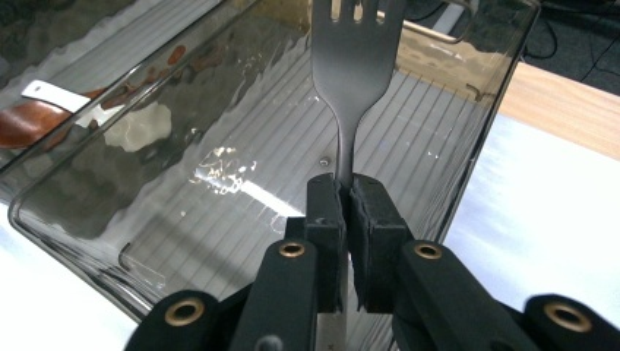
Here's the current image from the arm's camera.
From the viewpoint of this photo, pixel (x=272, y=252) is 3 in away.
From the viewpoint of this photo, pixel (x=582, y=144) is 10 in away.
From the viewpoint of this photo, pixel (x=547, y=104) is 10 in away.
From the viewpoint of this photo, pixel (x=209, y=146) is 9 in away.
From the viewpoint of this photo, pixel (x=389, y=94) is 10 in away.
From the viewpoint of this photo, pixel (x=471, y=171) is 5 in away.
